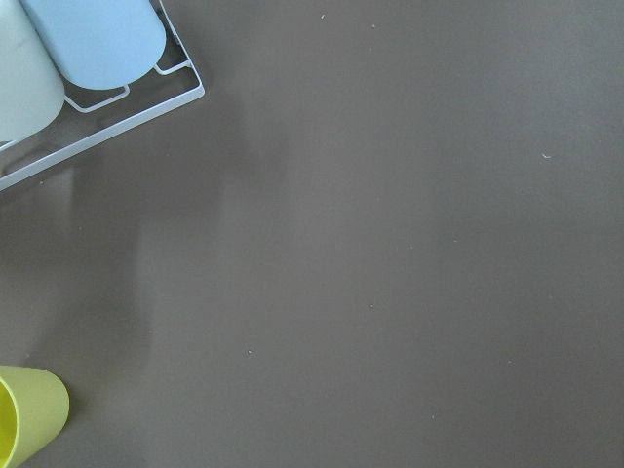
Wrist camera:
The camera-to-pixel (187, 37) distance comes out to 39.7 cm.
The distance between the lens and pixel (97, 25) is 27.0 cm.
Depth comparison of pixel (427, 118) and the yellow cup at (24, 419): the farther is pixel (427, 118).
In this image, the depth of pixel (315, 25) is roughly 40.3 cm.
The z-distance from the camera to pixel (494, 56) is 40.3 cm.
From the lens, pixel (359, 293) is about 36.0 cm away.
